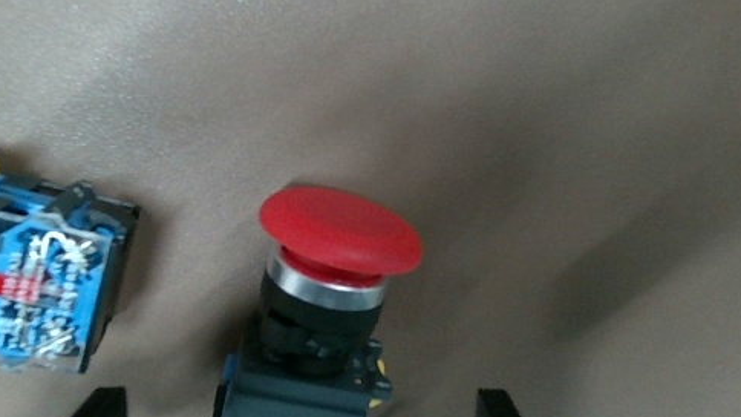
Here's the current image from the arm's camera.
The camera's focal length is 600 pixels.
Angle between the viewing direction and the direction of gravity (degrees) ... 17°
